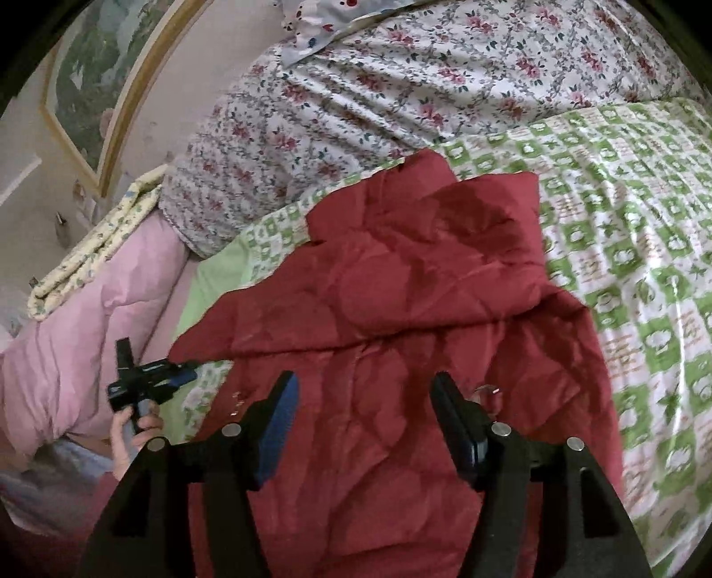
### Please determine how far apart the quilted red jacket at <401, 311> and pixel <252, 468> are. (in cm) Reply in plain English.
The real-world distance between the quilted red jacket at <401, 311> and pixel <252, 468> is approximately 18.6 cm.

### Tell me how far it is between the flowered bedding at <445, 89> and pixel <279, 326>. (in cm) Reply in plain English.
The actual distance between the flowered bedding at <445, 89> and pixel <279, 326> is close to 44.7 cm.

### Give an estimate of the distance between pixel <479, 276> and pixel <504, 194>. (in cm) Reply in plain English.
Straight-line distance, pixel <479, 276> to pixel <504, 194>: 9.6 cm.

### Could you figure out which of the quilted red jacket at <401, 311> and the flowered bedding at <445, 89> is farther away? Reply in plain English.
Looking at the quilted red jacket at <401, 311> and the flowered bedding at <445, 89>, the one further back is the flowered bedding.

### Say whether pixel <252, 468> sits closer to the lens than pixel <504, 194> does.
yes

### Please tell me the depth of pixel <479, 276> as seen from the camera. (in cm) Reply in plain English.
The range from the camera to pixel <479, 276> is 20.8 cm.

### So how far away from us is pixel <316, 357> in this picture? (in cm) Reply in plain English.
In camera coordinates, pixel <316, 357> has a depth of 29.2 cm.

